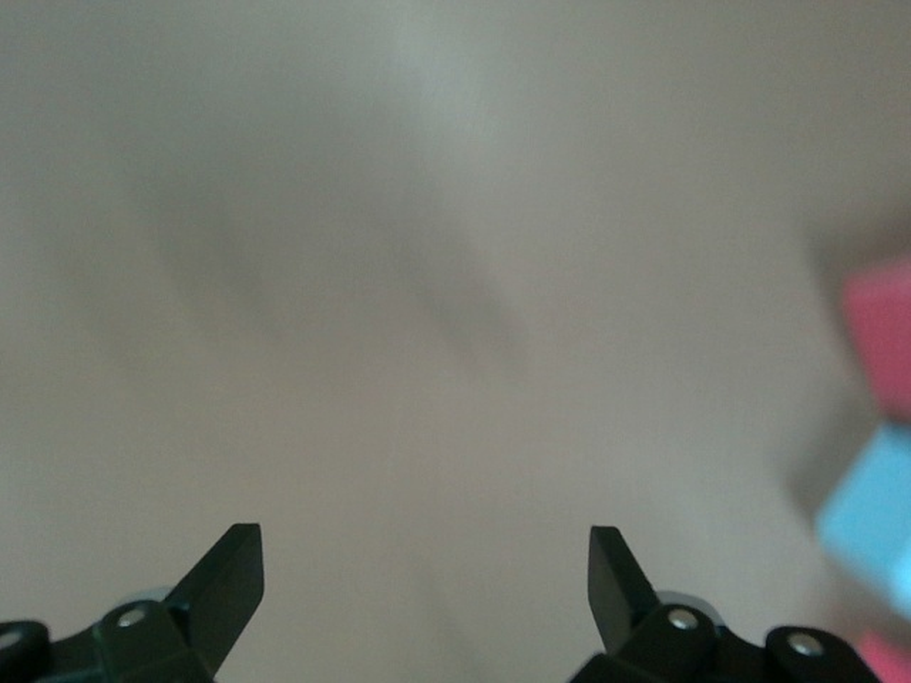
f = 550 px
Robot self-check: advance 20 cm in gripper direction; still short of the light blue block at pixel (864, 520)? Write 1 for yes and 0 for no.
0
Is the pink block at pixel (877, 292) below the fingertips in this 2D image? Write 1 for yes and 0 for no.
0
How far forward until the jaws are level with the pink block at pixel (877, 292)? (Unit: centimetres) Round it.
9 cm
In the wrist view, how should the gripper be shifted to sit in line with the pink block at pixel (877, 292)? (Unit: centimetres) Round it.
20 cm right / 8 cm up
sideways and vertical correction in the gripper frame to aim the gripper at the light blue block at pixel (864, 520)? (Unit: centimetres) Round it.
19 cm right / 2 cm down
